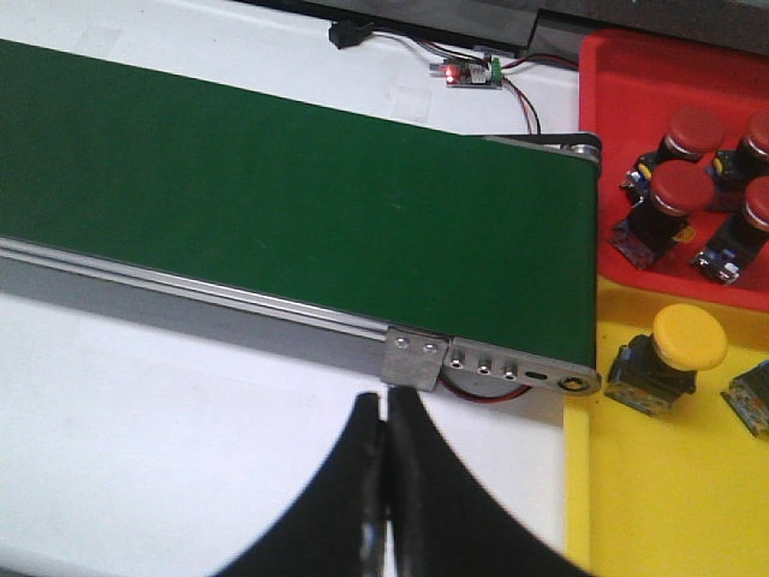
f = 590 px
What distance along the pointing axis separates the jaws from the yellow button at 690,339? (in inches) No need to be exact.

About 7 inches along the axis.

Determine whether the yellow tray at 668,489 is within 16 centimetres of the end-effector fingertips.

No

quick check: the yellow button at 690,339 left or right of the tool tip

Hmm, right.

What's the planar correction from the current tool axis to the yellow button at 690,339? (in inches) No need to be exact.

You'd move 6 inches to the right and 3 inches down.

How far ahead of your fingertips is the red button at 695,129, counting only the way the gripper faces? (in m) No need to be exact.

0.30 metres.

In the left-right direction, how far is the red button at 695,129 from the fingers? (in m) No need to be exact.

That's 0.20 metres to the right.

